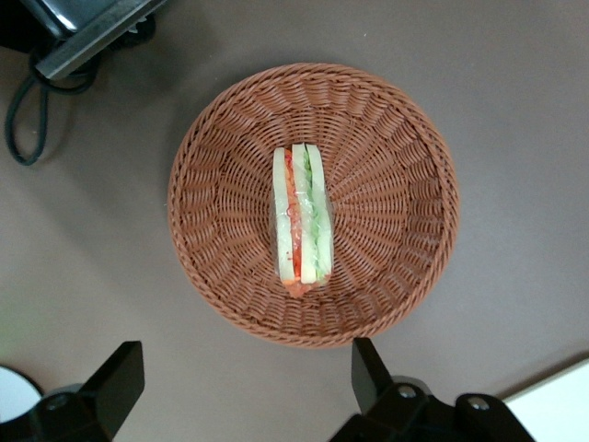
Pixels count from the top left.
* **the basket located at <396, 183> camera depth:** 38.7 cm
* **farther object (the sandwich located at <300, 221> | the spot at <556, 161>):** the spot at <556, 161>
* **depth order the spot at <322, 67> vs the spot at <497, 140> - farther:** the spot at <497, 140>
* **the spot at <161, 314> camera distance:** 46.3 cm
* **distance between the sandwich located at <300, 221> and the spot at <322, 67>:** 14.3 cm
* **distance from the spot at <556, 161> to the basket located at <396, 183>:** 17.6 cm
